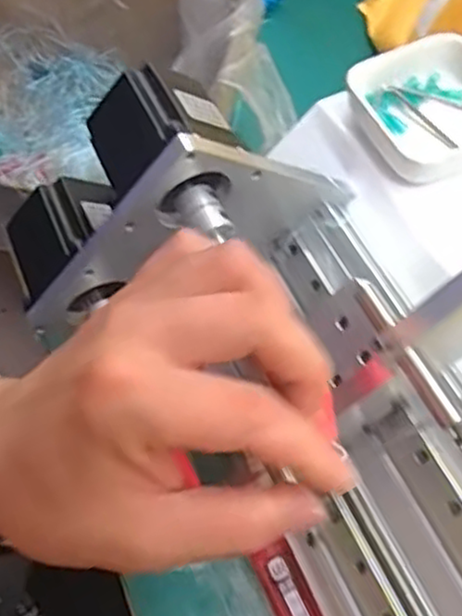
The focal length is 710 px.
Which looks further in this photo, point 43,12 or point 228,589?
point 43,12

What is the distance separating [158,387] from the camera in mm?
230

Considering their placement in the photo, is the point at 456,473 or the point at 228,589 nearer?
the point at 456,473

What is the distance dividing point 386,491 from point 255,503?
0.430ft

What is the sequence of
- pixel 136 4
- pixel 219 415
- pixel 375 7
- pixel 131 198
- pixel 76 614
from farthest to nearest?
pixel 375 7 → pixel 76 614 → pixel 136 4 → pixel 131 198 → pixel 219 415

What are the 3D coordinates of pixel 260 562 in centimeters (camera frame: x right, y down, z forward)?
(1.6, 14.1, 42.7)

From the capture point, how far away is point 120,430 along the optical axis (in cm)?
23.3

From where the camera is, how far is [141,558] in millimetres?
256

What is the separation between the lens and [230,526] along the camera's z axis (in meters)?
0.258

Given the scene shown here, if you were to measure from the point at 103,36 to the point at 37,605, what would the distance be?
0.432 m

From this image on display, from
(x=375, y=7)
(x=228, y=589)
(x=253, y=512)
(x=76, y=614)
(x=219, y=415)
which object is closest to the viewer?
(x=219, y=415)

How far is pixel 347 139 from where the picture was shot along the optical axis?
0.414 m

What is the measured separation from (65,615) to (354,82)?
1.413ft

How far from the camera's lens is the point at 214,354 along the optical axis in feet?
0.817

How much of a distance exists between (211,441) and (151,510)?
0.037 meters

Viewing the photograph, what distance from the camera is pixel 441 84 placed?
41.6 centimetres

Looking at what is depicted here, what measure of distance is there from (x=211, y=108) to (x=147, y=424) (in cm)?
18.1

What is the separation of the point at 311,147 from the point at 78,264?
16.8cm

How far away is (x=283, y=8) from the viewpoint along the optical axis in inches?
26.04

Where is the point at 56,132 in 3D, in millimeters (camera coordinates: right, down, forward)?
(-134, -135, 525)

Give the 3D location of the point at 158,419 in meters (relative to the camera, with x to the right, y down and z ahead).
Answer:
(-0.023, 0.034, 0.232)

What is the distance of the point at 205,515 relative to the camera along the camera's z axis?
0.840 feet

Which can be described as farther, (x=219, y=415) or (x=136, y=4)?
(x=136, y=4)
